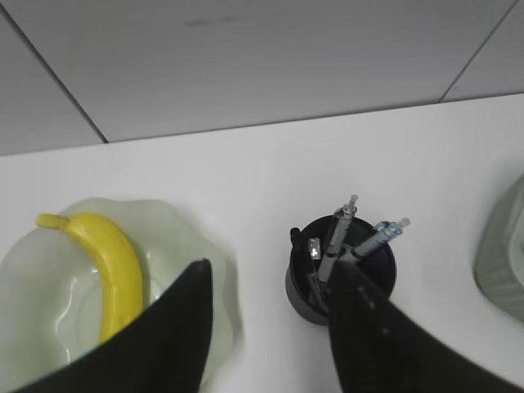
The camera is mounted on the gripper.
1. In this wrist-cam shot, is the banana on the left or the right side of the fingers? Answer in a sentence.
To reach the banana, the hand has to go left.
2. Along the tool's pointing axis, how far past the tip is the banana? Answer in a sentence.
Counting only the direction the gripper points, the banana is ahead of the jaw tips by 241mm.
